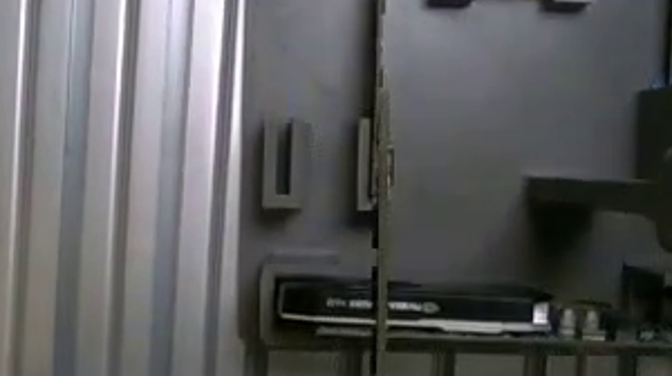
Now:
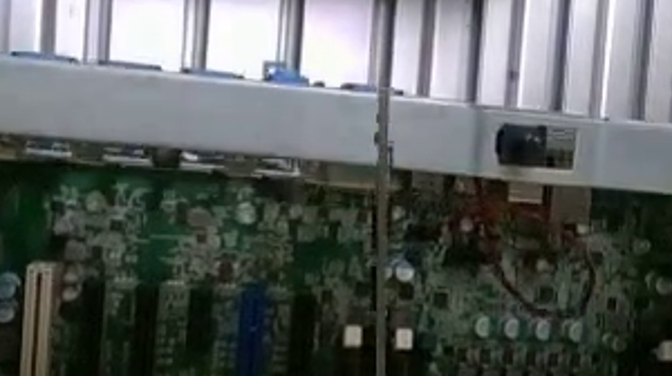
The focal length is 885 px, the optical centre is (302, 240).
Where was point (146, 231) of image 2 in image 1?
out of view
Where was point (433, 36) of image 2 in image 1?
out of view
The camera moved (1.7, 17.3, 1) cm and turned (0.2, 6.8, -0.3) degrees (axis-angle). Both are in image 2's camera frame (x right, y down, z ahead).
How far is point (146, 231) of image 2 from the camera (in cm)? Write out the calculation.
Same point in image 1: out of view, so can't triangulate
Estimated depth ≈ 34.6 cm
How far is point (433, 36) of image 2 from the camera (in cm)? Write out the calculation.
Same point in image 1: out of view, so can't triangulate
Estimated depth ≈ 37.8 cm
